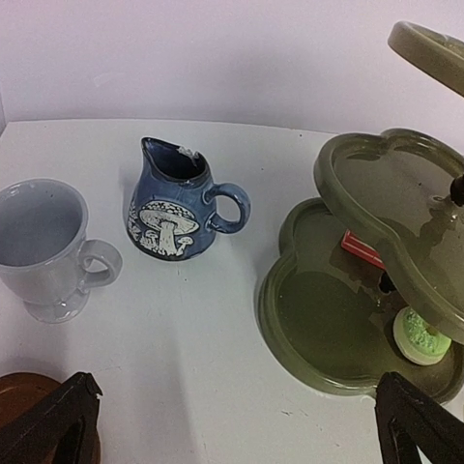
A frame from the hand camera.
Prompt: Advance the TCP 30 cm along its approach direction: would it remain short of the white mug at pixel (30, 227)?
Response: No

Prompt: Estimate how far the white mug at pixel (30, 227) sits to the left or right of the gripper tips. Roughly is fine.
Response: 17 cm to the left or so.

